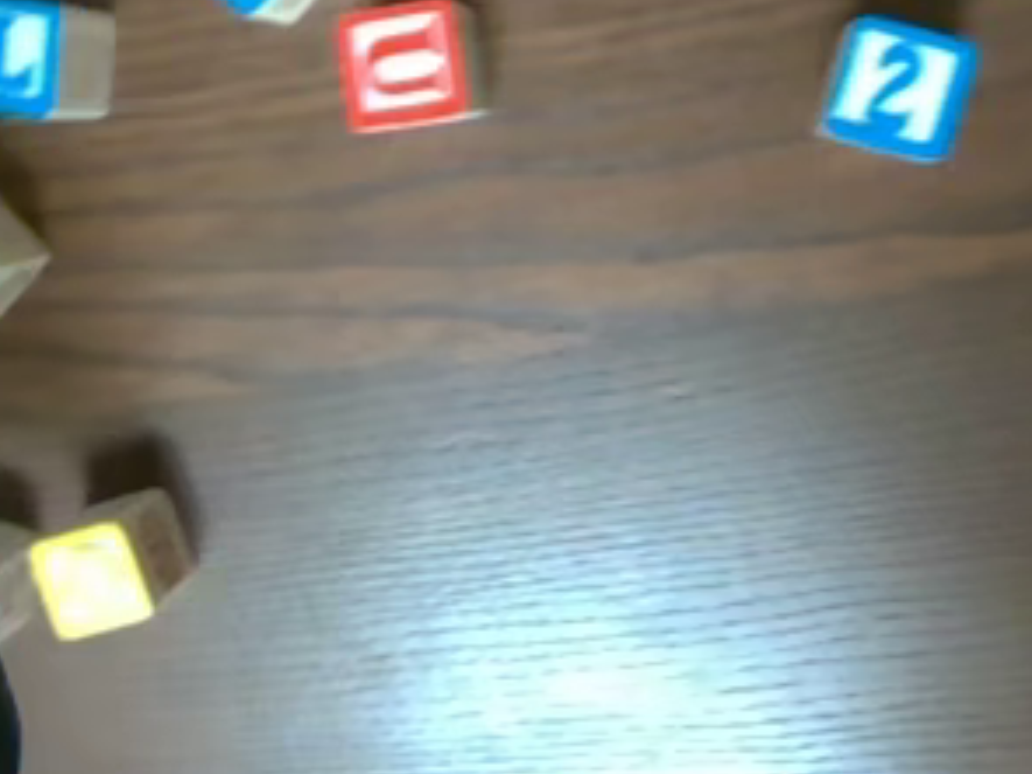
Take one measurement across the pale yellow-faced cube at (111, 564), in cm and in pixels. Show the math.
Actual size ≈ 3.5 cm
Opposite edges: (94, 510), (132, 626)
Size in the image = √((132 - 94)² + (626 - 510)²) = 122 px
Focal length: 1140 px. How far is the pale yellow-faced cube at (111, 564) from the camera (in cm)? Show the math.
Depth = focal length · actual size / size in the image = 1140 · 3.5 / 122 = 32.7 cm
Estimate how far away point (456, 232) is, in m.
0.324
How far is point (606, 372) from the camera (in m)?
0.324
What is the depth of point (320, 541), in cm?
34.4
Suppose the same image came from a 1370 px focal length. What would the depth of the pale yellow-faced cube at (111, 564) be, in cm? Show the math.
Depth = focal length · actual size / size in the image = 1370 · 3.5 / 122 = 39.3 cm
